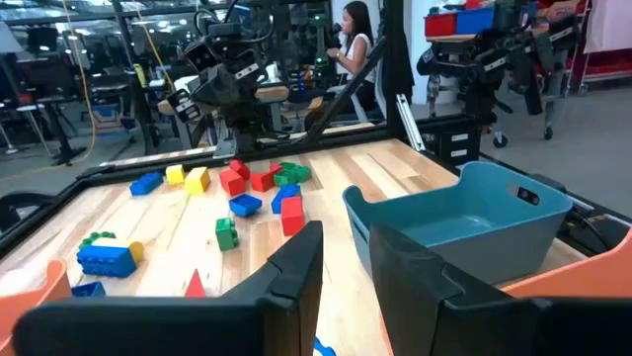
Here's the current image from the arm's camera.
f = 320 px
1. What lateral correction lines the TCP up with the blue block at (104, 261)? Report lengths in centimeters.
For the blue block at (104, 261): 24.6 cm to the left.
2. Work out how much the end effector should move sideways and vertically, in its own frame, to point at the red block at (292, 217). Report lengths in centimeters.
Aligning the claw with the red block at (292, 217) in the end effector's frame takes 4.3 cm to the left and 11.7 cm down.
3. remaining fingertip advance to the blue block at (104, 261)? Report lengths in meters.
It's 0.198 m.
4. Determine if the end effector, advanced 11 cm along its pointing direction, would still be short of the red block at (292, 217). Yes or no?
yes
